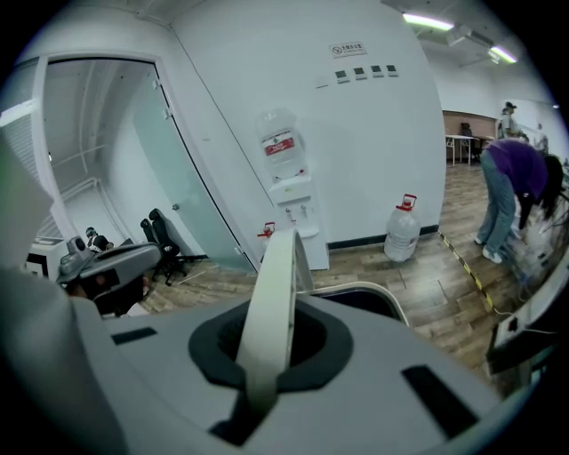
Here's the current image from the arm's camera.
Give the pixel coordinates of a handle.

(271,301)

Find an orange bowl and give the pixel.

No orange bowl visible

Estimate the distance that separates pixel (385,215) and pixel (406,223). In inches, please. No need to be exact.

10

